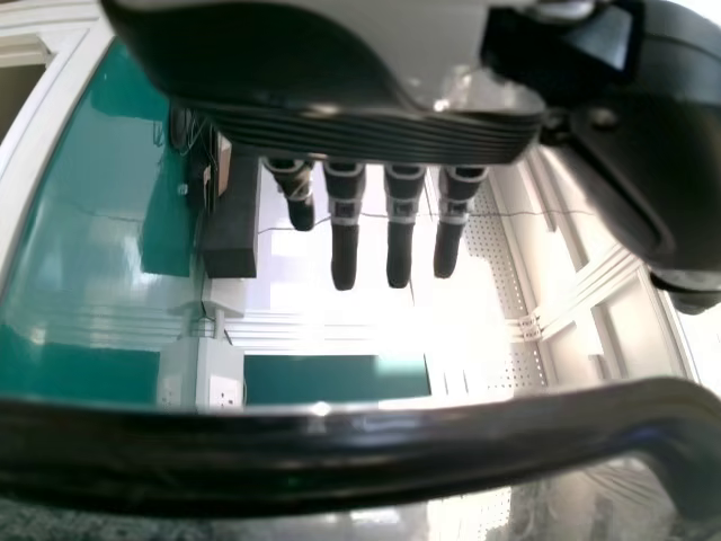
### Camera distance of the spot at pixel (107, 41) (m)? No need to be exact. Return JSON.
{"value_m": 0.26}

